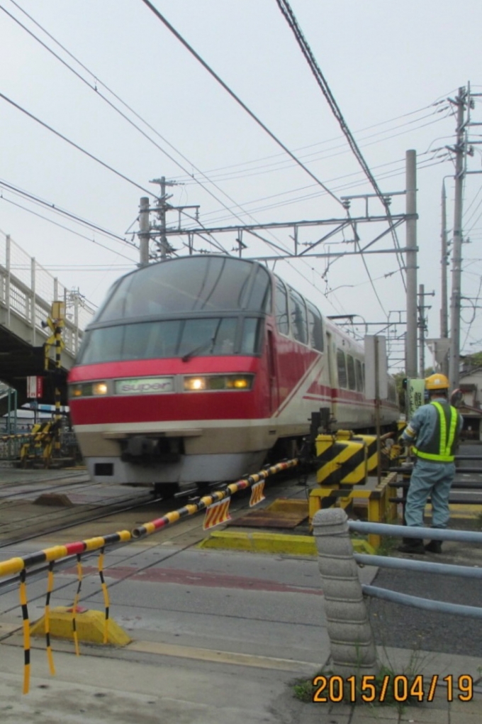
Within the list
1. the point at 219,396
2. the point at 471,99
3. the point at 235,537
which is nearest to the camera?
the point at 235,537

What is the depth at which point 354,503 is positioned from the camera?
31.0ft

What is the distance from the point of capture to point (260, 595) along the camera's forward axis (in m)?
6.16

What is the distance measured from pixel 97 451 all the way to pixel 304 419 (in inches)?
151

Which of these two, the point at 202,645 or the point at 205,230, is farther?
the point at 205,230

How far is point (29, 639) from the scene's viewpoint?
449cm

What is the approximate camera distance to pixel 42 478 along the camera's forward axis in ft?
55.5

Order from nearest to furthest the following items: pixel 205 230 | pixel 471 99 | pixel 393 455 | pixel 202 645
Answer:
pixel 202 645, pixel 393 455, pixel 205 230, pixel 471 99

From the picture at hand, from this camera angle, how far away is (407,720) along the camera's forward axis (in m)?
3.82

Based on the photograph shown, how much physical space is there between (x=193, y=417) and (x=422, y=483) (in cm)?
312

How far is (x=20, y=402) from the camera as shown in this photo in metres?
27.9

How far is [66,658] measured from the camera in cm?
475

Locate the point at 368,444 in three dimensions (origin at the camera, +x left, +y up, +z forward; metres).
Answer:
(-1.43, -0.92, 8.83)

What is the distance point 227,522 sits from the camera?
9336 millimetres

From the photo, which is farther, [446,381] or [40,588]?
[446,381]

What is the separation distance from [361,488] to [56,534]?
3.46m

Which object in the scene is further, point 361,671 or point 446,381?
point 446,381

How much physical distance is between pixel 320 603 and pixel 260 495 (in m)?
5.01

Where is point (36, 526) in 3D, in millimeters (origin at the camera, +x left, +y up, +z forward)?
(2451, -1967, 9492)

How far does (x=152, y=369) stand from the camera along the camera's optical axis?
9875 mm

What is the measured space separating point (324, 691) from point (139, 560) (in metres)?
3.56

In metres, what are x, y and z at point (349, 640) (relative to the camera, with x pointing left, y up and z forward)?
(-0.58, -1.48, 4.20)

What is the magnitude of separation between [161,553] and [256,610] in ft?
6.91
